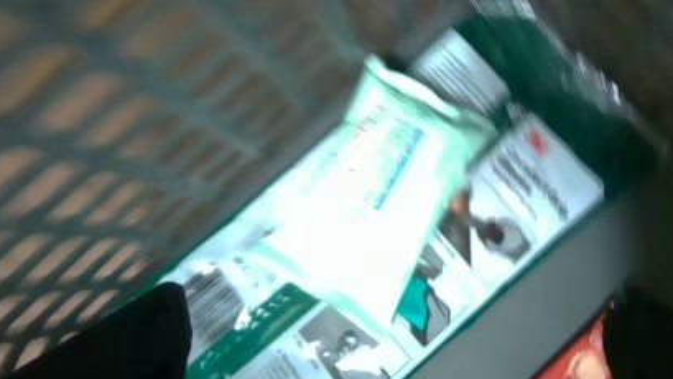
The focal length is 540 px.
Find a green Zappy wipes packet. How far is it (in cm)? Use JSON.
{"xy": [344, 247], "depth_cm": 29.0}
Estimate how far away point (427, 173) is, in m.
0.291
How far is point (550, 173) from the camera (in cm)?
30.3
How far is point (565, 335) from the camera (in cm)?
29.2
